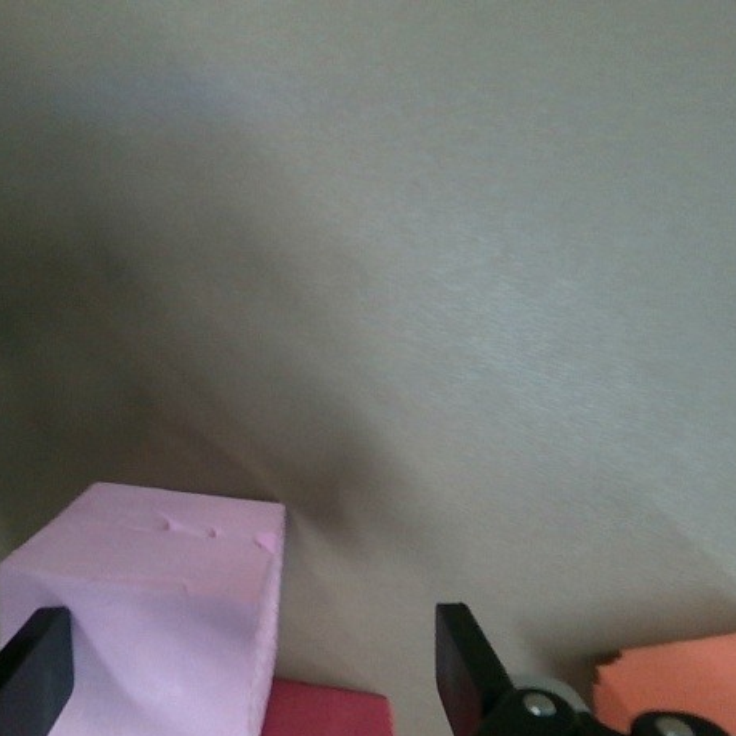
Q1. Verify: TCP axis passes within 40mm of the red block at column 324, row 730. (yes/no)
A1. no

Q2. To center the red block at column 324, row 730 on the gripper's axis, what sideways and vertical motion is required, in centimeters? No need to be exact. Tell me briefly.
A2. Go 2cm right and 5cm down.

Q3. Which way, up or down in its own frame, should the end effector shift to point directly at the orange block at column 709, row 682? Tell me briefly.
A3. Move down.

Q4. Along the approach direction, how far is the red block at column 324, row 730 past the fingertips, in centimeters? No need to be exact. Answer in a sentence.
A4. The forward distance from the fingertips along the gripper's axis to the red block at column 324, row 730 is 2cm.

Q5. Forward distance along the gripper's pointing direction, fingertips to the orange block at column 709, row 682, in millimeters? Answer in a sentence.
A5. Measured along the approach axis, the fingertips are short of the orange block at column 709, row 682 by 11mm.

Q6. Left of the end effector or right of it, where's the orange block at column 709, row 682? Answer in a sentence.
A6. For alignment with the orange block at column 709, row 682, the direction of travel is right.

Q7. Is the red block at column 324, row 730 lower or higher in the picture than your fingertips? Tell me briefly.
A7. The red block at column 324, row 730 is lower in the picture.

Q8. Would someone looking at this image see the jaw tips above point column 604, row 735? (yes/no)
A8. Yes.

